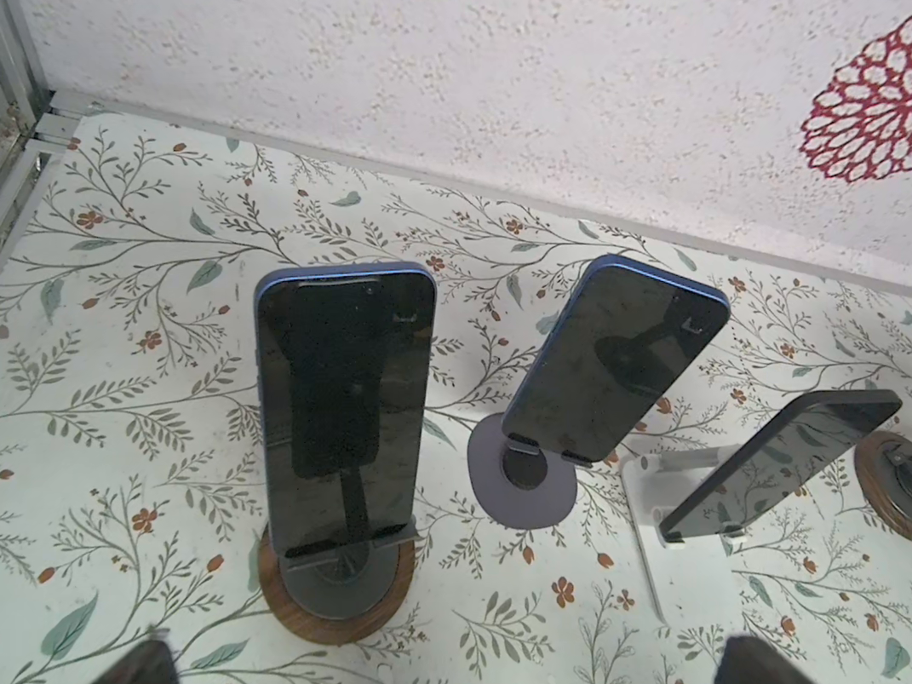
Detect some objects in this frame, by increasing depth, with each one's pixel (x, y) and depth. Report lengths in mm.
- black smartphone: [344, 352], 229 mm
- black smartphone: [628, 330], 283 mm
- black smartphone: [813, 429], 296 mm
- phone stand: [343, 594], 335 mm
- phone stand: [692, 583], 398 mm
- phone stand: [522, 487], 404 mm

